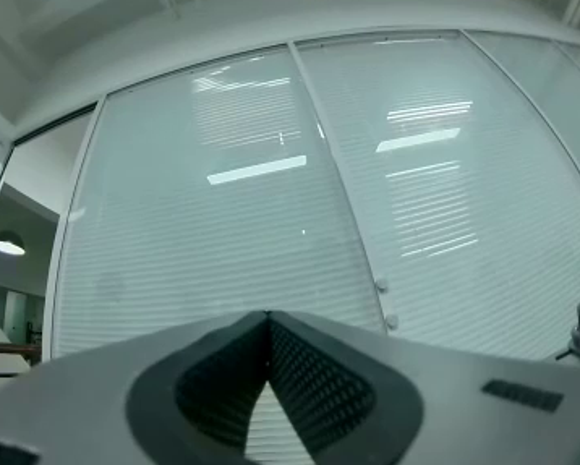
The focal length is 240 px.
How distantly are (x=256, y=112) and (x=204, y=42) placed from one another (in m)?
0.662

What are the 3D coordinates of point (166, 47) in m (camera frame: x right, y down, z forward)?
(-0.687, -1.028, 1.022)

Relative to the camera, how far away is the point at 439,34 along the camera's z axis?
1.024 metres

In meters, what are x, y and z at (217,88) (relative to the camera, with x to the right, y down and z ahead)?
(-0.303, -0.614, 0.897)

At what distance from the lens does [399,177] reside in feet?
2.399

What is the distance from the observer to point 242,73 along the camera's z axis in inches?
36.26

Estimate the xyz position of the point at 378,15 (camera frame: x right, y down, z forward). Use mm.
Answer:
(560, -1245, 1069)

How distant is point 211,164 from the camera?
0.773 metres

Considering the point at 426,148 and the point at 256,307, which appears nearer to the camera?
the point at 256,307

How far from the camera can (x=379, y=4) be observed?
112.6 cm

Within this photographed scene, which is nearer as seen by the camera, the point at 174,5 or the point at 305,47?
the point at 305,47

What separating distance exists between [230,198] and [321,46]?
90.7cm

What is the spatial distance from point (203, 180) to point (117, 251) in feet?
1.221

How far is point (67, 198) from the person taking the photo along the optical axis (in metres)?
0.746

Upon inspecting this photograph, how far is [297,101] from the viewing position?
0.850 metres

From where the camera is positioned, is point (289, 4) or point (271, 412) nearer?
point (271, 412)

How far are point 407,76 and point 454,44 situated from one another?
55.6 centimetres

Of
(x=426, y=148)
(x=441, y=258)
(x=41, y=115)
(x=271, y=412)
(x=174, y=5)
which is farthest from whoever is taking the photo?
(x=174, y=5)

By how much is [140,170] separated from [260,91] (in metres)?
0.571

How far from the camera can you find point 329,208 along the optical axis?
709 mm

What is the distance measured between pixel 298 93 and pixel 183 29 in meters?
0.969

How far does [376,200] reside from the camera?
709mm

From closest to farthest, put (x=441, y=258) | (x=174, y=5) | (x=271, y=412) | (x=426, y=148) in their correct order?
(x=271, y=412) < (x=441, y=258) < (x=426, y=148) < (x=174, y=5)
